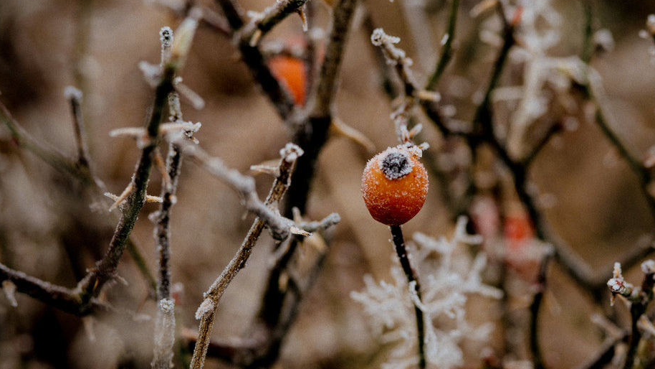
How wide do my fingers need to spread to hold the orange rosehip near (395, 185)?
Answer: 0.5 inches
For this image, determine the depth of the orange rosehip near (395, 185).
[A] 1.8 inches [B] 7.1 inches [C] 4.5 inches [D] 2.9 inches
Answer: [C] 4.5 inches
